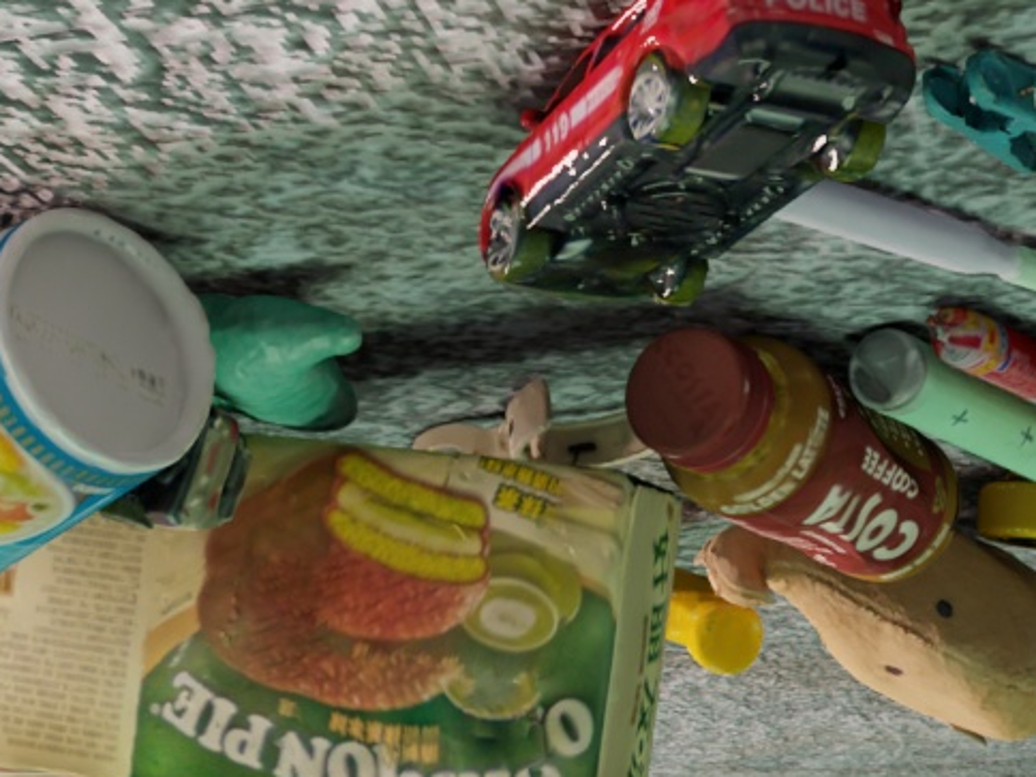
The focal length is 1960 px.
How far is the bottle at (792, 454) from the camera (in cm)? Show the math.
Endpoints: (641, 352), (933, 556)
Physical span ≈ 11.6 cm
Span in the image = √((933 - 641)² + (556 - 352)²) = 356 px
Depth = focal length × physical span / span in the image = 1960 × 11.6 / 356 = 63.9 cm
